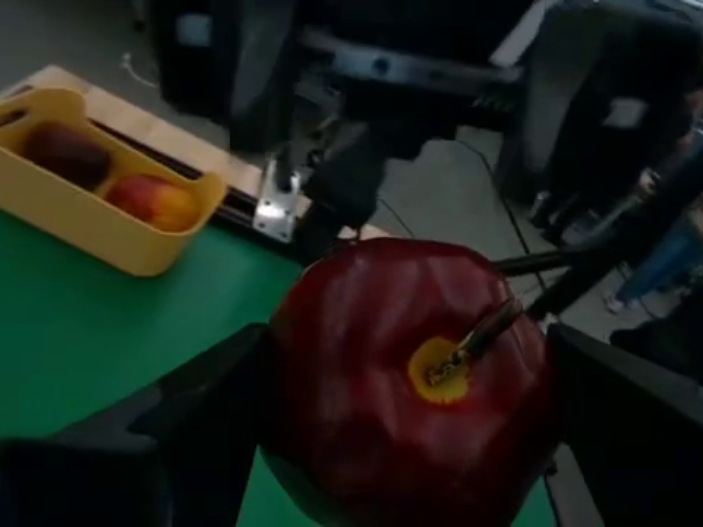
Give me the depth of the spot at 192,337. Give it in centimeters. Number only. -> 47.3
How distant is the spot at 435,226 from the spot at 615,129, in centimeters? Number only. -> 293.8
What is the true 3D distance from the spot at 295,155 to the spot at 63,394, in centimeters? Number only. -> 46.3
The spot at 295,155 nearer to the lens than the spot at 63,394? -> No
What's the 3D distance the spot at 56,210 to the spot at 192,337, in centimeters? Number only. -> 16.8
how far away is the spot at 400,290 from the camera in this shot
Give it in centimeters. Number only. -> 9.1
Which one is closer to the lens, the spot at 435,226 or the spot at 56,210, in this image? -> spot at 56,210
